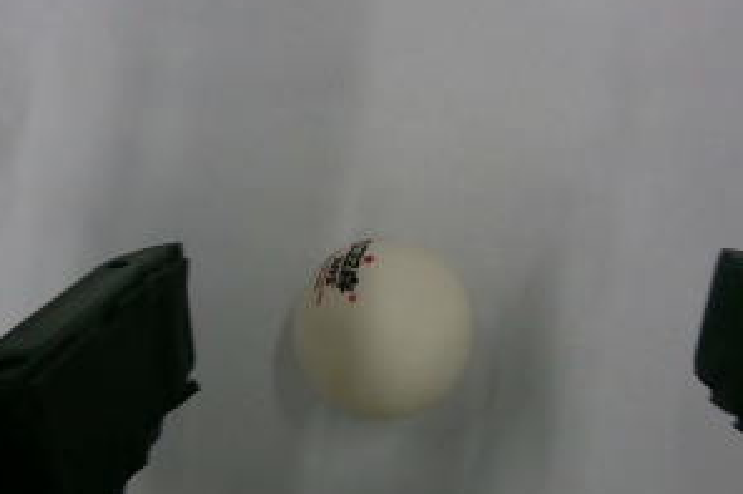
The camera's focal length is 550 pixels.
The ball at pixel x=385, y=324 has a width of 0.04 m.
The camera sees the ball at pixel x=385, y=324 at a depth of 0.11 m.
